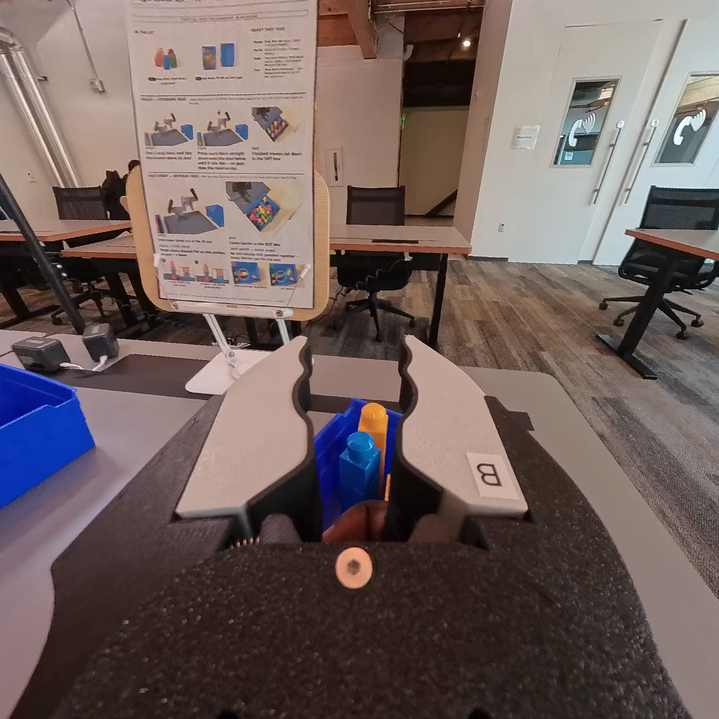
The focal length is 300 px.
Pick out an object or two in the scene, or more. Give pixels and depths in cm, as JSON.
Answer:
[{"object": "orange tower", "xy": [374, 424], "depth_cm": 32.8}, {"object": "blue bin", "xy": [35, 431], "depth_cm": 38.2}, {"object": "stand", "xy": [213, 376], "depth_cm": 61.6}, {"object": "blue tower", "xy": [360, 463], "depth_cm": 29.6}, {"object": "grey table", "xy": [132, 424], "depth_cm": 50.2}]

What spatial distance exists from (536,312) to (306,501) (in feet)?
10.385

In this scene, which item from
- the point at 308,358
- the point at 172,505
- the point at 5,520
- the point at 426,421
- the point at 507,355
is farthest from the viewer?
the point at 507,355

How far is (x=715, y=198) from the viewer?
6.268 feet

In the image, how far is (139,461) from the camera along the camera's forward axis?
1.432ft

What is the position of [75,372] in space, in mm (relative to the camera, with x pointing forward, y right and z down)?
(629, -593, 27)

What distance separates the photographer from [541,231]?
409.0 centimetres

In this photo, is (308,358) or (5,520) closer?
(308,358)

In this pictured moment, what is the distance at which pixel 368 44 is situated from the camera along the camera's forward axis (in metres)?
4.795

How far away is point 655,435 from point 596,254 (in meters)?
3.707

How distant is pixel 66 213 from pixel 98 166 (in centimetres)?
268.6

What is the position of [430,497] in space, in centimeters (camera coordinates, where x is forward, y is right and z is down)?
(6.8, 1.6, 3.1)

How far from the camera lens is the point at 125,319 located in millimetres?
2460

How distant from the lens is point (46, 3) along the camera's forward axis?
3.569m

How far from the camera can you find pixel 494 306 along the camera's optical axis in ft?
9.481

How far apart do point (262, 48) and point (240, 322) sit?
2.294 metres

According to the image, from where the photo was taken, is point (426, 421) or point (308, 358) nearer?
point (426, 421)

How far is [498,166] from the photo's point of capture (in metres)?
3.798
